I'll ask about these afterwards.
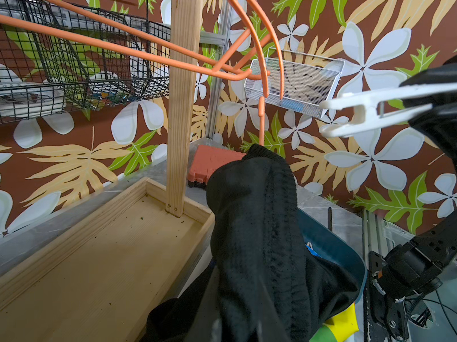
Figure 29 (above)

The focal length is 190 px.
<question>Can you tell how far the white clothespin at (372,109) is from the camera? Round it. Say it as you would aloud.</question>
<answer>Four inches</answer>
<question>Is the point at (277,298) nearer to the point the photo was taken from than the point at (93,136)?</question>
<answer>Yes</answer>
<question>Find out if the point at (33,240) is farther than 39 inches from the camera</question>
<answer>No</answer>
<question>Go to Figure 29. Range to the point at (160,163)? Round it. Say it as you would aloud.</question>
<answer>Twenty-eight inches</answer>
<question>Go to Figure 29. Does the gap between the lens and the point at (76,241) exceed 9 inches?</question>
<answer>Yes</answer>
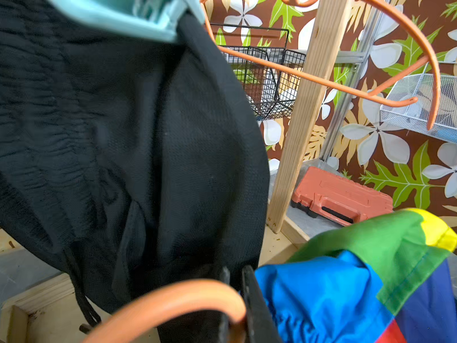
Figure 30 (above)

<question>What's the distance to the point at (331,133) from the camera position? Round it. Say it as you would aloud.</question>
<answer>Thirty-two inches</answer>
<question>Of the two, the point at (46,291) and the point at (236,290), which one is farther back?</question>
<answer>The point at (46,291)</answer>
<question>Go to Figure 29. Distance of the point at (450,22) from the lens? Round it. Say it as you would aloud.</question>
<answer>Seventeen inches</answer>
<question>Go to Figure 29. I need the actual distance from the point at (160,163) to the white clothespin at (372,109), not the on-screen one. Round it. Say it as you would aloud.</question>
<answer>Twenty-seven inches</answer>
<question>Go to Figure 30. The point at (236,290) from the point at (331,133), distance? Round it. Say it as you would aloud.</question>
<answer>Thirty-five inches</answer>
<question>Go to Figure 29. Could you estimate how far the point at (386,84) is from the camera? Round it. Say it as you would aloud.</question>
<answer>Twenty-one inches</answer>
